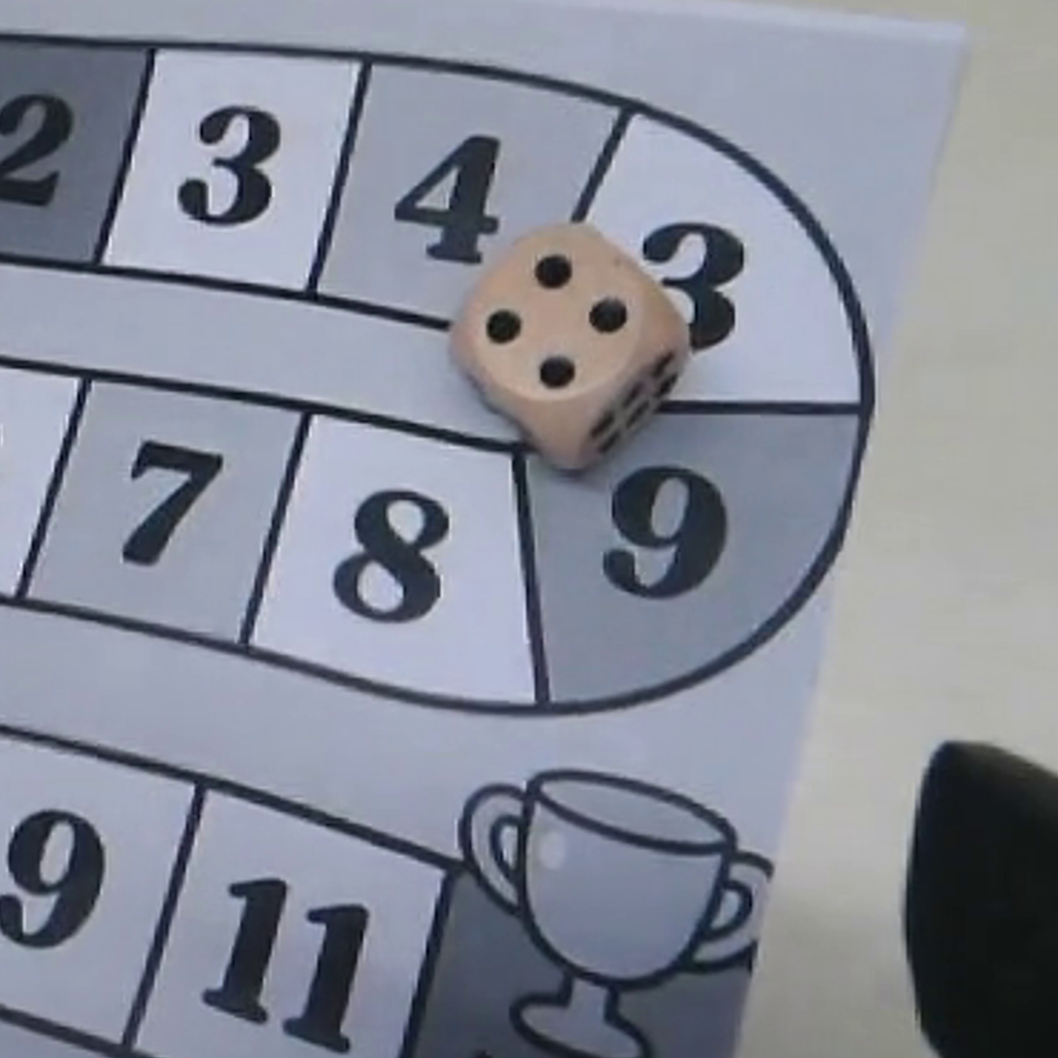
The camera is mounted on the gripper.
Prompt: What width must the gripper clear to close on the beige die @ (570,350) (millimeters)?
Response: 36 millimeters

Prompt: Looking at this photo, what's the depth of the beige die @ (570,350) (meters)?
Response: 0.216 meters

